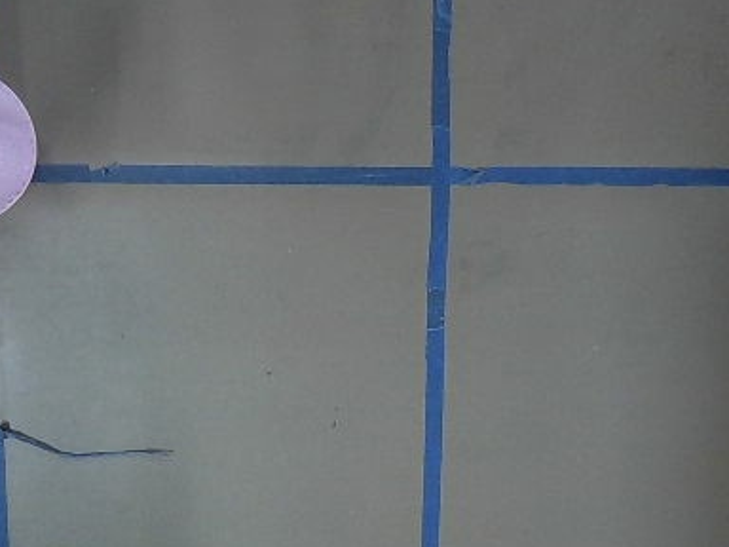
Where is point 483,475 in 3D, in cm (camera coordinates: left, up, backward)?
(-6.8, -11.6, -50.4)

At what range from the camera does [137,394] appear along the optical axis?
0.486 m

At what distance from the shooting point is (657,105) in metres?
0.499

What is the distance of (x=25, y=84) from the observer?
47.2cm

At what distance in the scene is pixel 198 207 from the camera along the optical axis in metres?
0.483

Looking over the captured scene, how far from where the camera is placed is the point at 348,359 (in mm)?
494

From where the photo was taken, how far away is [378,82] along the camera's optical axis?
0.487 metres

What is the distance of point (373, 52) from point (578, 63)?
0.366ft

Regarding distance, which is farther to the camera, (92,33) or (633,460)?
(633,460)

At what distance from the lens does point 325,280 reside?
490 millimetres

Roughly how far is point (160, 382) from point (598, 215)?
0.261 meters

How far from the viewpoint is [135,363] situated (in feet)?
1.590

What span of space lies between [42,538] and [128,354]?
0.387ft

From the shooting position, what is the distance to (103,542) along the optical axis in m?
0.489

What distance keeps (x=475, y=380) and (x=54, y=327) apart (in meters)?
0.237

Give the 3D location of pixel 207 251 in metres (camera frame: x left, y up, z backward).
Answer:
(0.086, 0.012, -0.484)

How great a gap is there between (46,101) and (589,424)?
1.146 feet

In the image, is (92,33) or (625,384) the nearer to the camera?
(92,33)

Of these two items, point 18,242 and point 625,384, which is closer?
point 18,242

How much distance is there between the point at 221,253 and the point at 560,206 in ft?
0.621

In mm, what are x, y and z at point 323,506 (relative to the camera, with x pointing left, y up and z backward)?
(23, -133, -498)
